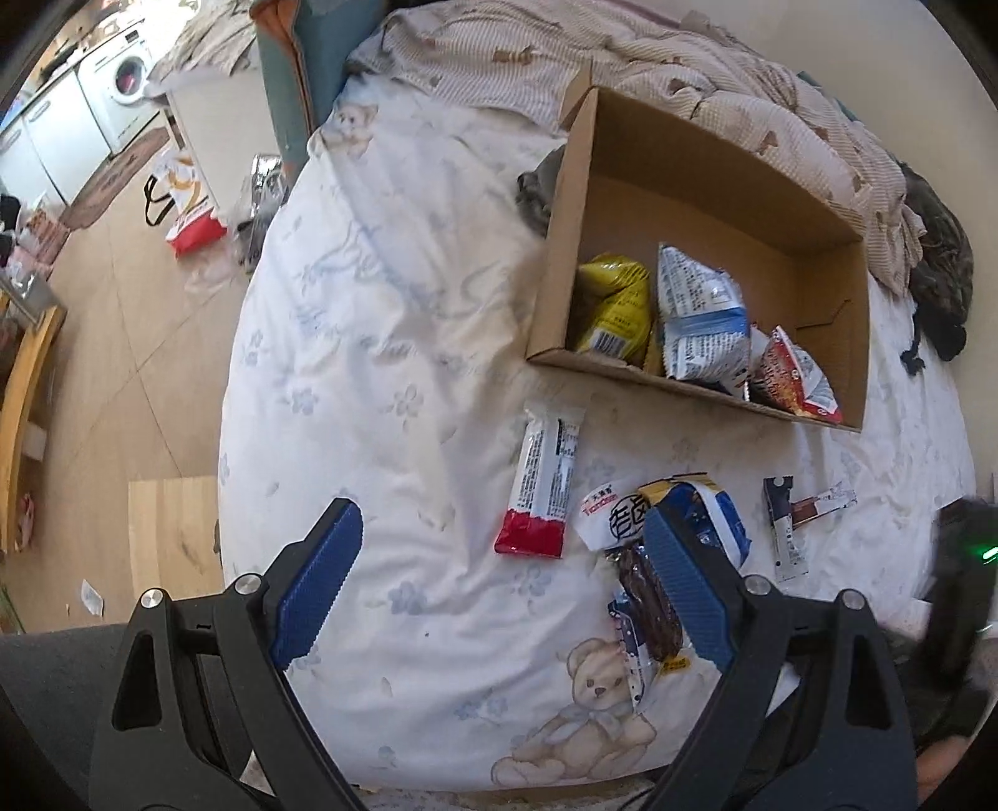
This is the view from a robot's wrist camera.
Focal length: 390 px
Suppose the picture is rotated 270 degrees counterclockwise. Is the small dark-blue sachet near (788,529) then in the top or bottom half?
bottom
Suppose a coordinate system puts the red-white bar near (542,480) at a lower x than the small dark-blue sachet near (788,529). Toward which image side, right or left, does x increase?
right
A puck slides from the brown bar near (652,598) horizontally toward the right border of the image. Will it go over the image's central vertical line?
no
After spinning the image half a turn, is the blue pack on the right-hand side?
no
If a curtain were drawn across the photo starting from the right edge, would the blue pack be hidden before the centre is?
yes
